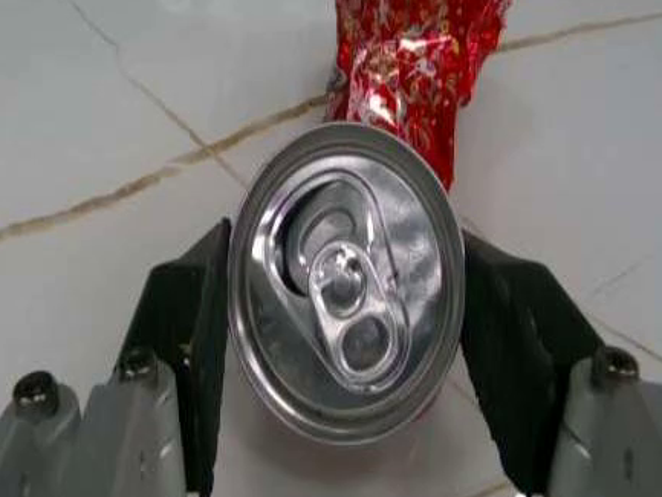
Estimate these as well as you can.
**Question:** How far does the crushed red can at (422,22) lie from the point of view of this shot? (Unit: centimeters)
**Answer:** It's about 15.3 centimeters away.

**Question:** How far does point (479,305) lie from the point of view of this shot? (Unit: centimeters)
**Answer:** It's about 11.9 centimeters away.

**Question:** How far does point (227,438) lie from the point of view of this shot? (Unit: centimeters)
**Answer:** It's about 12.8 centimeters away.

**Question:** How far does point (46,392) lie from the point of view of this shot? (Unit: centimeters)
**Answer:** It's about 8.1 centimeters away.

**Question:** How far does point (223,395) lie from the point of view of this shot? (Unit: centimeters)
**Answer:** It's about 13.4 centimeters away.

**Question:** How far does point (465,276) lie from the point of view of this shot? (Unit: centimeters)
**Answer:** It's about 12.6 centimeters away.

